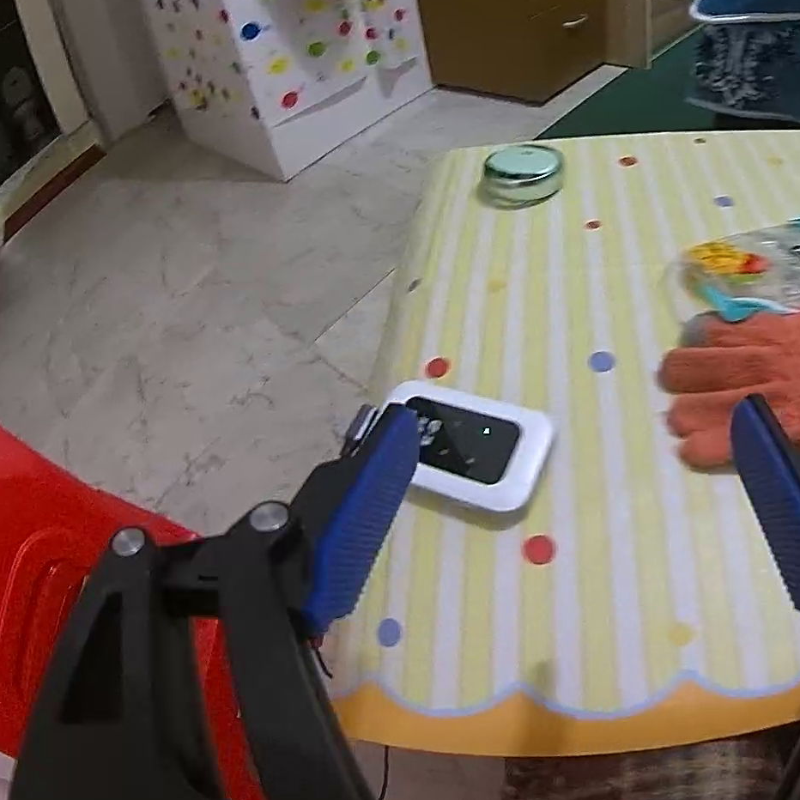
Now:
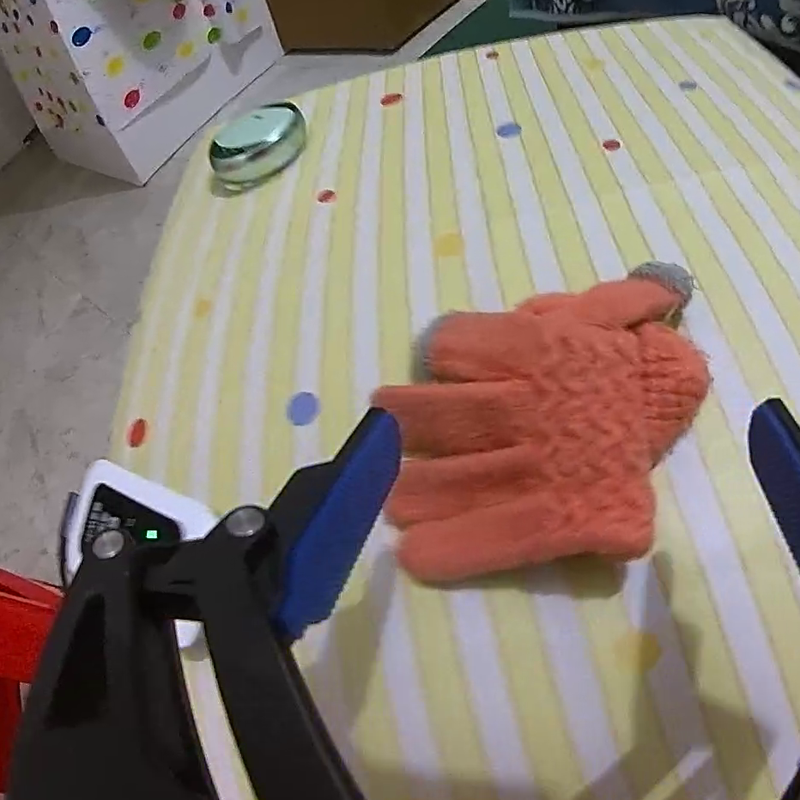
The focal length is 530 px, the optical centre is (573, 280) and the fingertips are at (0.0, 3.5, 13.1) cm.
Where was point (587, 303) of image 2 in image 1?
out of view
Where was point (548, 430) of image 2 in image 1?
[790, 374]
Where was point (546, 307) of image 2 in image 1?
[783, 314]
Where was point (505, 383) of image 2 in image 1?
[765, 347]
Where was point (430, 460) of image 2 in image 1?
[708, 393]
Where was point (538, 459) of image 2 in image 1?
[785, 389]
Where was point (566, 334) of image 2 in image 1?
out of view
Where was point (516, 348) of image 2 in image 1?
[771, 330]
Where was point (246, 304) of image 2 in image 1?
[538, 288]
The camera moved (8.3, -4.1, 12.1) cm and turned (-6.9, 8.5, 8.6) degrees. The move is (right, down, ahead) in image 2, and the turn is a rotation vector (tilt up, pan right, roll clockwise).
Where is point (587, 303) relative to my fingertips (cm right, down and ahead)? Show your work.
Match in image 1: out of view, so can't triangulate
Depth by eye ≈ 17.9 cm
Right of the camera = (x − centre x) × depth / focal length = (587 − 573) × 17.9 / 530 = 0.5 cm
Down from the camera = (y − centre y) × depth / focal length = (303 − 280) × 17.9 / 530 = 0.8 cm
Offset = (right, down, depth) − fingertips = (0.5, 0.8, 17.9) − (0.0, 3.5, 13.1) = (0.5, -2.7, 4.8) cm
Between the fingers? no
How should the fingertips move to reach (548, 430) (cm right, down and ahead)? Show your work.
Match in image 1: (790, 374)
Lens distortion: too large to triangulate
Depth by eye ≈ 14.7 cm
Right of the camera = (x − centre x) × depth / focal length = (548 − 573) × 14.7 / 530 = -0.7 cm
Down from the camera = (y − centre y) × depth / focal length = (430 − 280) × 14.7 / 530 = 4.2 cm
Offset = (right, down, depth) − fingertips = (-0.7, 4.2, 14.7) − (0.0, 3.5, 13.1) = (-0.7, 0.7, 1.6) cm
Between the fingers? maybe
